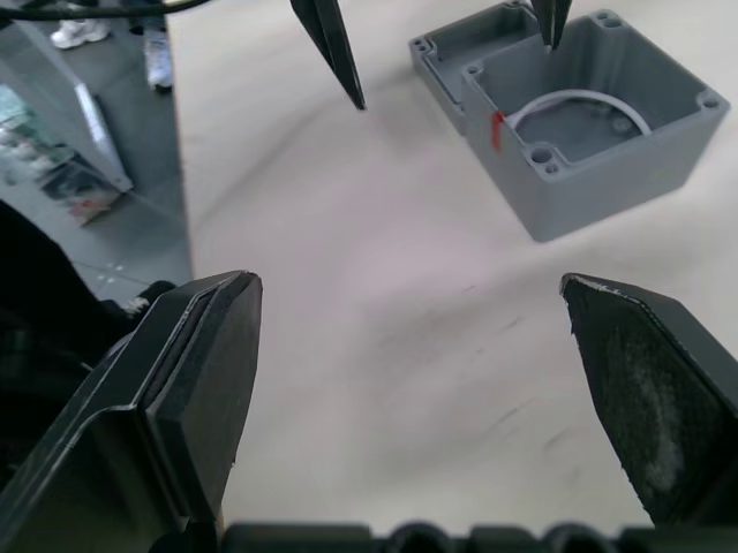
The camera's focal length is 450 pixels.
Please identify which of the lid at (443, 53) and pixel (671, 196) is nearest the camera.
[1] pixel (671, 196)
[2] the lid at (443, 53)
[1] pixel (671, 196)
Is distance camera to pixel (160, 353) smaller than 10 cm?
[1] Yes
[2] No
[1] Yes
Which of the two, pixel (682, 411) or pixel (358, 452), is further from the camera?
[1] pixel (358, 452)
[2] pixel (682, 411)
[1] pixel (358, 452)
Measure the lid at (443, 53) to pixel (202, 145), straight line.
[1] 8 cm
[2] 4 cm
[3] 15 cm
[3] 15 cm
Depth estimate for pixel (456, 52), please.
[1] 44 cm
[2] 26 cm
[2] 26 cm
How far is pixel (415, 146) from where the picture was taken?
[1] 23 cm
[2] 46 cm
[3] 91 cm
[1] 23 cm
